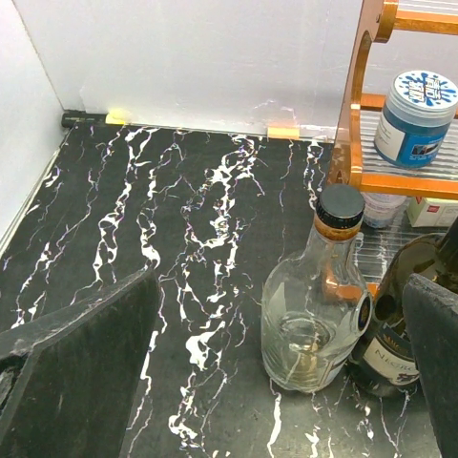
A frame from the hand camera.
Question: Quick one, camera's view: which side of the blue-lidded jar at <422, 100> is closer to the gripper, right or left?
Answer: Left.

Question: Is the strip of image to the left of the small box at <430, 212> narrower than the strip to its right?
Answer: No.

